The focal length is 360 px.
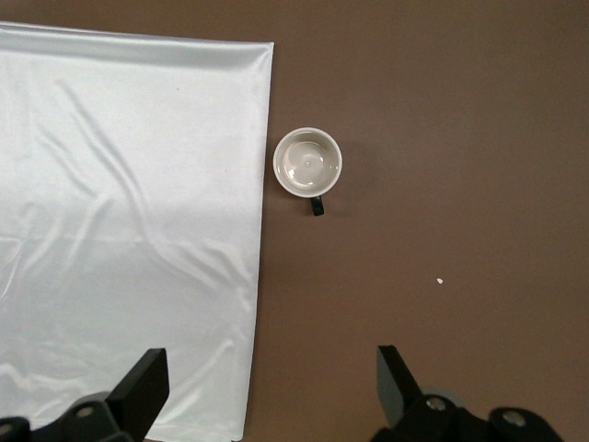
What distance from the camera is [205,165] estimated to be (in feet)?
1.89

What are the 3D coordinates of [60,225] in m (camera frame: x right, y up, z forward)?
(-0.400, -0.004, 0.597)

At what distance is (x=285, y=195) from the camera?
0.58m

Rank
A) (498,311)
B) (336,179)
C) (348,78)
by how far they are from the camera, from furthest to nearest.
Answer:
(498,311) → (348,78) → (336,179)

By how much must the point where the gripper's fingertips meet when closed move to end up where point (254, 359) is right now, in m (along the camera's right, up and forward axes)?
(-0.063, -0.179, 0.454)

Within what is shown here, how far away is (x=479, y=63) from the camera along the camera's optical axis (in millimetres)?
537

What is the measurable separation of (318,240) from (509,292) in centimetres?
32.5

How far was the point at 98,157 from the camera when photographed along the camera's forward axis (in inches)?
22.83

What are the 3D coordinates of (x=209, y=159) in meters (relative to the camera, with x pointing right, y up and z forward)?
(-0.141, 0.101, 0.574)

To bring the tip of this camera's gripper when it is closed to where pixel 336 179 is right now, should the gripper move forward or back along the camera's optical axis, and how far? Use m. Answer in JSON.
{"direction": "forward", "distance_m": 0.352}

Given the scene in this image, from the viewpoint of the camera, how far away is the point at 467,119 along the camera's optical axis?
548mm

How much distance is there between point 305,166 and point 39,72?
452 millimetres

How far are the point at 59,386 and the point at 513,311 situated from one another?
2.646 ft

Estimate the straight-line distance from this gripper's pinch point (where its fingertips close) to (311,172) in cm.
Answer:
43.0

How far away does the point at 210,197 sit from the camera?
581 millimetres

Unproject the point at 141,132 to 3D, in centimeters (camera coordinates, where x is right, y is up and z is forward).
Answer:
(-25.1, 14.6, 57.2)

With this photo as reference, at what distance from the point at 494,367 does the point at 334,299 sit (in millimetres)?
298

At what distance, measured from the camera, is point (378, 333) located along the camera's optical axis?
602 millimetres

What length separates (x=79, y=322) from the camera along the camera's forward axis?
0.62 metres

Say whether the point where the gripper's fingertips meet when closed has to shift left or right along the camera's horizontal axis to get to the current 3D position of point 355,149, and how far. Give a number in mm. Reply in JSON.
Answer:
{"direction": "right", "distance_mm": 104}

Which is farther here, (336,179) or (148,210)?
(148,210)

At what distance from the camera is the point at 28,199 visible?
59.3cm

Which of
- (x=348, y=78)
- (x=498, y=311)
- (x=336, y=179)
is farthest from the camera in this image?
(x=498, y=311)

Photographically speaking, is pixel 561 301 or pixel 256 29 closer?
pixel 256 29

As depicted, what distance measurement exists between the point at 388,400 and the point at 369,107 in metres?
0.49

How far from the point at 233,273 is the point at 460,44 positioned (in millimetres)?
505

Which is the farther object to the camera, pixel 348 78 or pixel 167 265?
pixel 167 265
